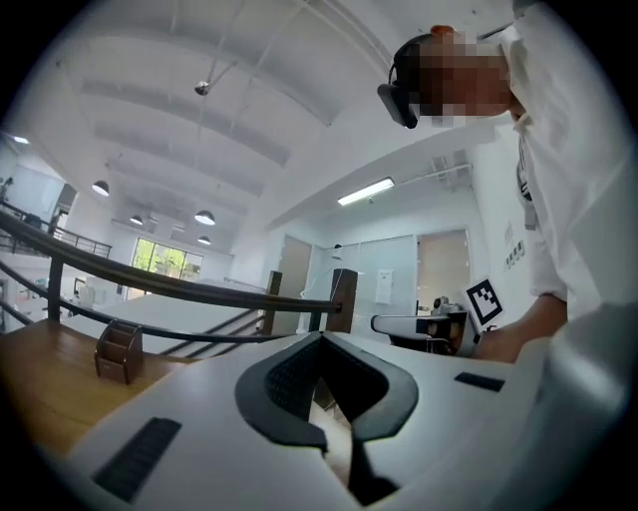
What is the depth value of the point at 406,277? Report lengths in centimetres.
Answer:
around 262.9 centimetres
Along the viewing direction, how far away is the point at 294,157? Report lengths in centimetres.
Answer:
around 275.7 centimetres
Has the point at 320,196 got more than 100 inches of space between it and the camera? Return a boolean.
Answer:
false
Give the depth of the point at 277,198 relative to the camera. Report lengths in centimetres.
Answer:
around 276.4 centimetres
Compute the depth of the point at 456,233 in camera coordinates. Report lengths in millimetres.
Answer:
around 2149 millimetres
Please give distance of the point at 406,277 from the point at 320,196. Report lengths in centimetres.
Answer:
around 219.2 centimetres
